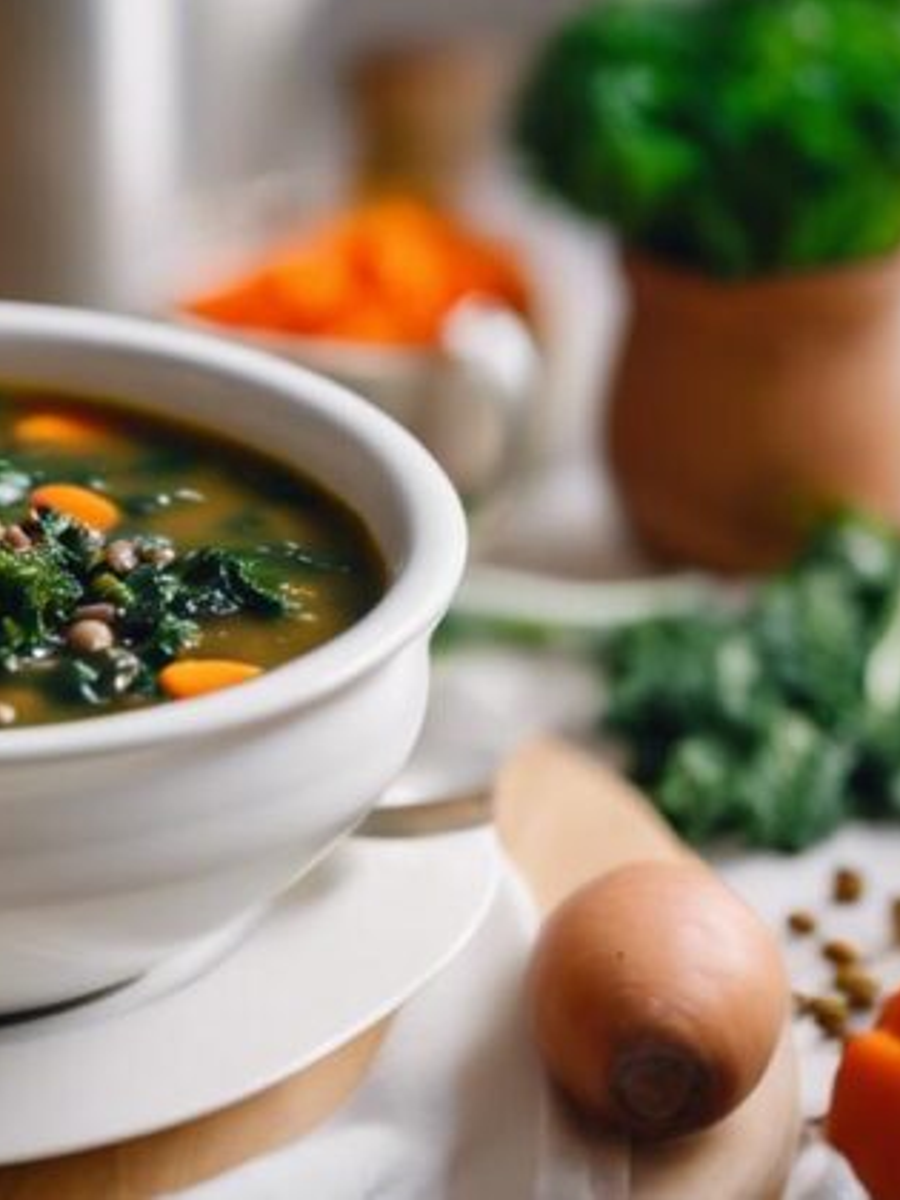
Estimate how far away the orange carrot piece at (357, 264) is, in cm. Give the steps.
Endpoints: (212, 287), (529, 315)
True size ~ 7.6 cm
Apparent size = sqrt((529 - 212)**2 + (315 - 287)**2) = 318 px
Focal length ~ 3480 px
Distance = focal length * true size / apparent size = 3480 * 7.6 / 318 = 83.2 cm
